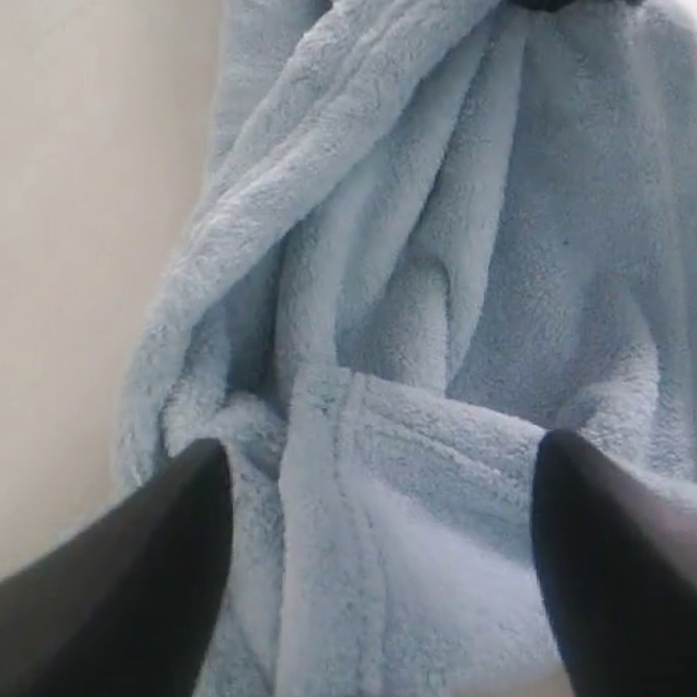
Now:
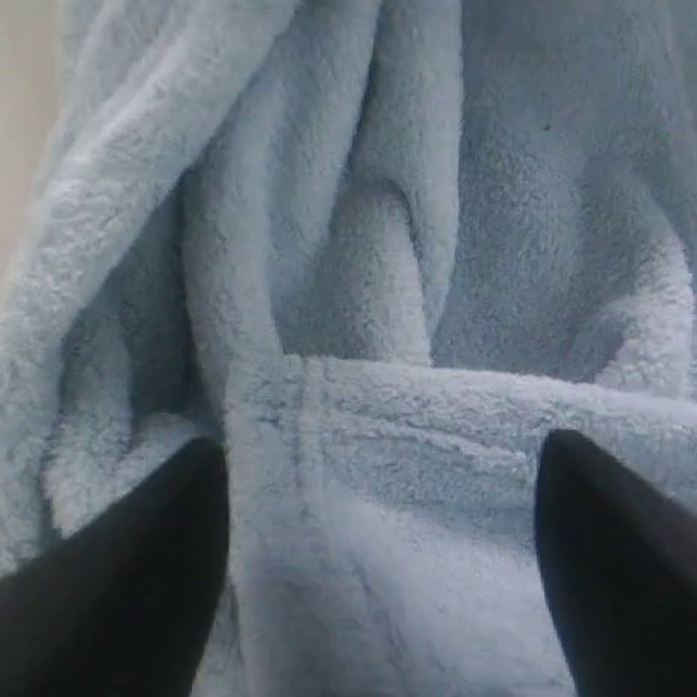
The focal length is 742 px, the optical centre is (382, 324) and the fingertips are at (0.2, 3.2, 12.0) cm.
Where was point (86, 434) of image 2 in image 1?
[197, 390]
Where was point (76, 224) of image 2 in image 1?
[222, 244]
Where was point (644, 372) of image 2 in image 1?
[605, 439]
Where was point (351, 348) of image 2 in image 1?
[387, 374]
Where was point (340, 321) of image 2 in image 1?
[382, 354]
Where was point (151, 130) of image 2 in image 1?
[283, 190]
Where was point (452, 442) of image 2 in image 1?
[449, 452]
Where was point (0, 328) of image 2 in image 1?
[161, 304]
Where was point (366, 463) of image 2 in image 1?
[384, 453]
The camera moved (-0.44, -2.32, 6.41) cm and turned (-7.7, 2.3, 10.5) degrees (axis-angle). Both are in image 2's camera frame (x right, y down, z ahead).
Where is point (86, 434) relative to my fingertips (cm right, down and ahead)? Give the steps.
Same point in image 1: (197, 390)
Lens distortion: small
Without the rotation = (197, 390) rotated by (7.7, -2.3, -10.5) degrees = (172, 326)
Shift in y = 326 − 434 = -108 px
Pixels from centre = 326 − 324 = 2 px
Depth = (focal length × move down − pixels from centre × move ahead) / shift = (742 × (-2.32) − 2 × 6.41) / (-108) = (-1721.44 − 12.82) / (-108) = -1734.26 / (-108) = 16.1 cm
Right of the camera = (x − centre x) × depth / focal length = (86 − 382) × 16.1 / 742 = -6.4 cm
Down from the camera = (y − centre y) × depth / focal length = (434 − 324) × 16.1 / 742 = 2.4 cm
From the fingertips = (right, down, depth) − fingertips = (-6.4, 2.4, 16.1) − (0.2, 3.2, 12.0) = (-6.6, -0.8, 4.1) cm
Between the fingers? no
